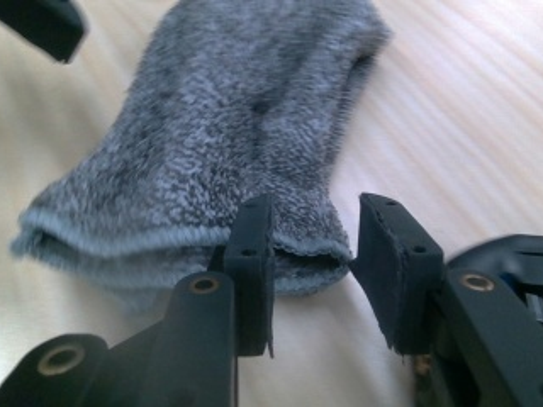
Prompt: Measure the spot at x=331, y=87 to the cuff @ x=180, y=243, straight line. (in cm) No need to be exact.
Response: 7cm.

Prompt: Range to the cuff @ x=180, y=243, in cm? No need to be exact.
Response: 8cm.

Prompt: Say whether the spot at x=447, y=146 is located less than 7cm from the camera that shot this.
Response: No.

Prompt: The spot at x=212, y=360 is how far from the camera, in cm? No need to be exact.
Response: 5cm.

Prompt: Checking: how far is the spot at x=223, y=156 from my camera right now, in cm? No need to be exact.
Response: 9cm.

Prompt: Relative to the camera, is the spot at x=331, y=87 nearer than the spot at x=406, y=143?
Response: Yes.

